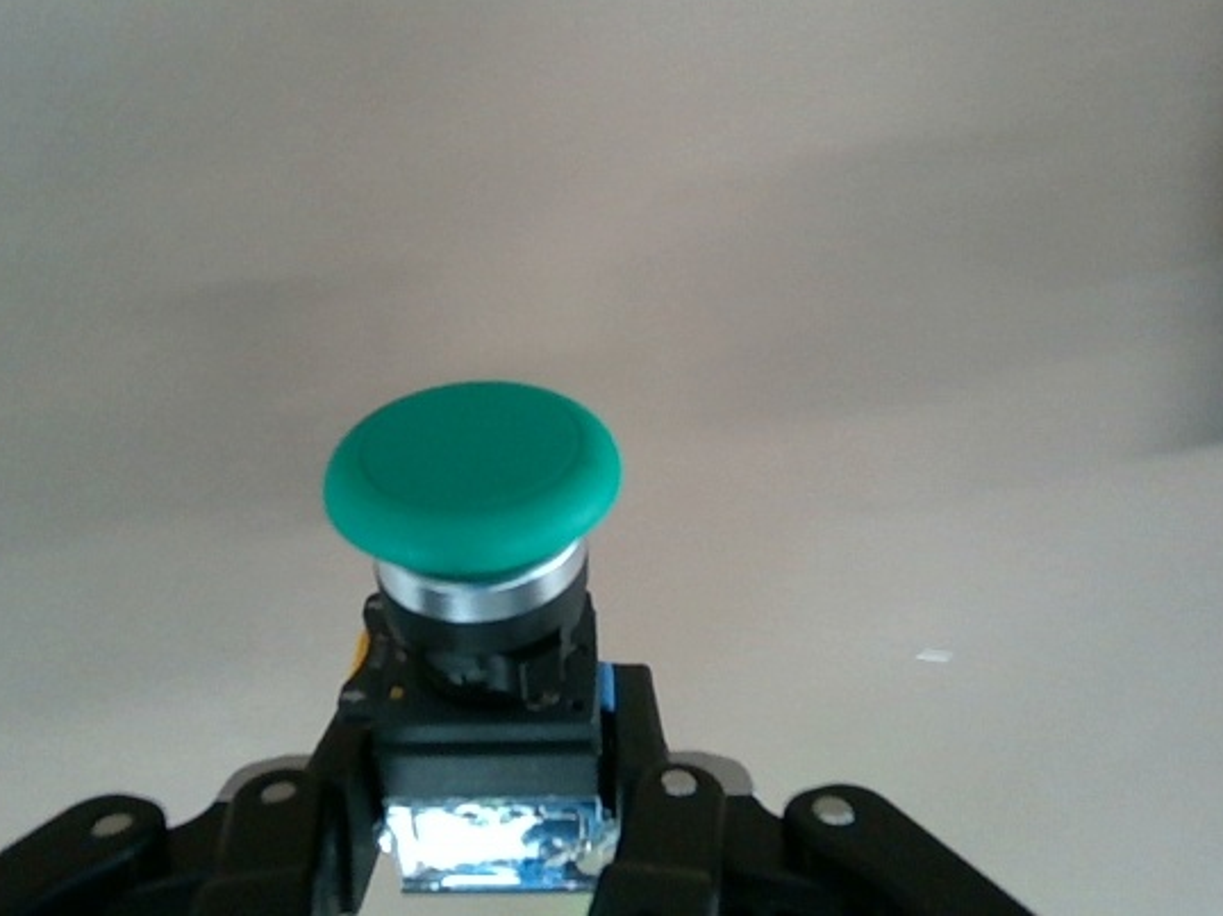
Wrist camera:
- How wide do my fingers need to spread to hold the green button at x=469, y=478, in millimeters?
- Approx. 38mm.
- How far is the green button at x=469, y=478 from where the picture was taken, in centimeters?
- Approx. 11.1cm.
